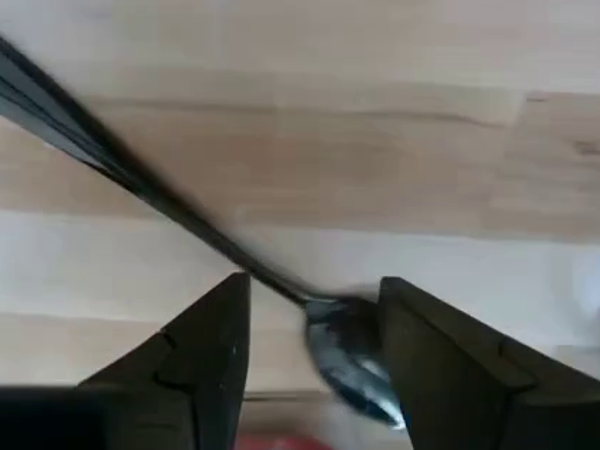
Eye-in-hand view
(1) Depth reading at the metal spoon @ x=158, y=213 in centimetres? A rough figure will do.
Solution: 13 cm.
(2) From the camera's point of view, how much farther is the point at x=540, y=308 than the point at x=579, y=102 in centimetres? A rough figure will do.
Solution: 4 cm.
(3) What's the depth to the point at x=471, y=262 in centimetres? A rough figure will do.
Solution: 14 cm.
(4) How long would a straight line from the point at x=471, y=262 to the metal spoon @ x=158, y=213 be in centimetres? A rough figure will do.
Solution: 9 cm.
(5) Say which is more distant from the camera: the point at x=287, y=361 or the point at x=567, y=23.
Solution: The point at x=287, y=361.
(6) How far off is the point at x=29, y=383 from whoever took this picture in centimetres? A rough figure will do.
Solution: 18 cm.
